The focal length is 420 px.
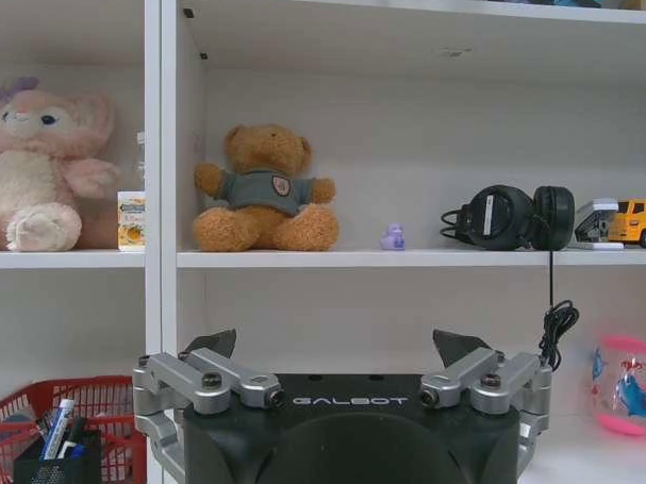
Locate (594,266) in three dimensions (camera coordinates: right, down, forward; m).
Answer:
(0.551, 0.050, 0.851)

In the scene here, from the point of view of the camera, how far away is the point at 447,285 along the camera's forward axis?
0.815m

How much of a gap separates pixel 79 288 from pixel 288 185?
0.421m

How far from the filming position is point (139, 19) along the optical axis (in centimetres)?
58.2

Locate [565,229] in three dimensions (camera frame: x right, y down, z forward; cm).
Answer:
(35.5, -1.9, 61.3)

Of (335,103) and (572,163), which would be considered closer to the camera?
(335,103)

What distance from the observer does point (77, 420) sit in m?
0.530

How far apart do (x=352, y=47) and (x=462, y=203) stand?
36.0cm

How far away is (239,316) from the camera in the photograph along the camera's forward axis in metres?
0.770

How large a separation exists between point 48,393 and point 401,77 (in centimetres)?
84.8

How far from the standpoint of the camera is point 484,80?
805mm

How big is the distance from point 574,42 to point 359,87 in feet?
1.149

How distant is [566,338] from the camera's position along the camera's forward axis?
2.780 feet

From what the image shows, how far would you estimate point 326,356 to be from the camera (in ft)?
2.593

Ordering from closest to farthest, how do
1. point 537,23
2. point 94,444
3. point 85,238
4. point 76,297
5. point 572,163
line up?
point 94,444 → point 537,23 → point 85,238 → point 76,297 → point 572,163

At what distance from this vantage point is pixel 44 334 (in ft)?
2.374

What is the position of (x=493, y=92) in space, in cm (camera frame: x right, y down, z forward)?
(33.4, -29.4, 82.0)

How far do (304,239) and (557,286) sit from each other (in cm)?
56.8

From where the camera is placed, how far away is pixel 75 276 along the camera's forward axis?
725 mm

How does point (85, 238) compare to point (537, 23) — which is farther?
point (85, 238)

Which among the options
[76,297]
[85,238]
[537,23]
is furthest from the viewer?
[76,297]

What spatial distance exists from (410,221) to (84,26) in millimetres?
619

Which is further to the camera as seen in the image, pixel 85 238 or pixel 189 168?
pixel 85 238
